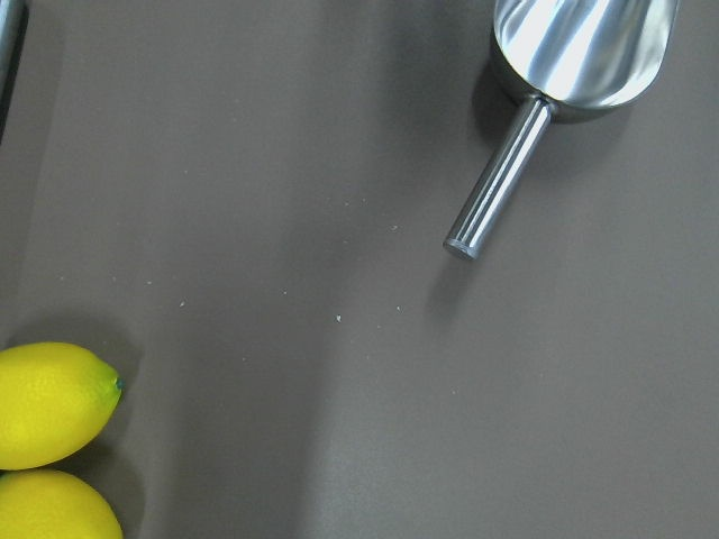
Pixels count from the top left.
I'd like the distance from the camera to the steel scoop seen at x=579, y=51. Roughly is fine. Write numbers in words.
Twenty-nine centimetres.
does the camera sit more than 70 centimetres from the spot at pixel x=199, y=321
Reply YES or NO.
NO.
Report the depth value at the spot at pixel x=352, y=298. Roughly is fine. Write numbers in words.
Thirty-two centimetres.
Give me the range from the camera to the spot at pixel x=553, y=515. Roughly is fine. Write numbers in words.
Thirty-two centimetres.
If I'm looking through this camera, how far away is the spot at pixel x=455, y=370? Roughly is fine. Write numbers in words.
Thirty-two centimetres.
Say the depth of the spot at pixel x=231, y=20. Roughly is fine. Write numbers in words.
Thirty-three centimetres.
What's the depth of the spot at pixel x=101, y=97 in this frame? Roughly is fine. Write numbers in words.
Thirty-three centimetres.
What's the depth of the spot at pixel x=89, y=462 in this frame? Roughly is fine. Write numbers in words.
Thirty-two centimetres.
